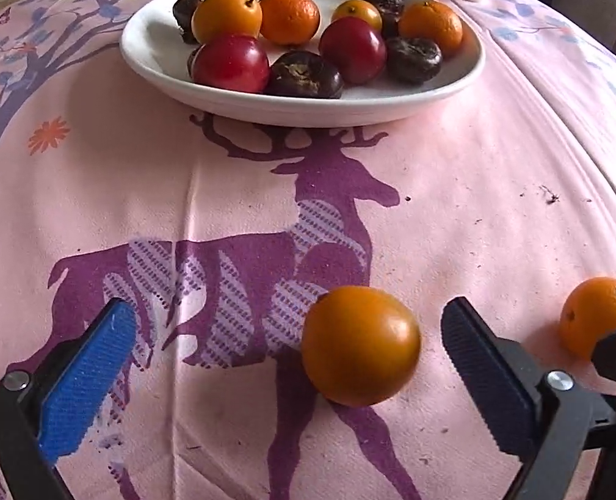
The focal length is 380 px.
What's the depth of the surface at (458, 19) in this frame, in cm? 21.3 cm
How much greater is the camera distance to the surface at (416, 277) than to the surface at (105, 490), in cm? 5.5 cm
Give an estimate of the distance between the surface at (458, 19) and the surface at (562, 354). [cm] 22.3 cm
For this image, determine the depth of the surface at (412, 276). [cm] 15.1 cm
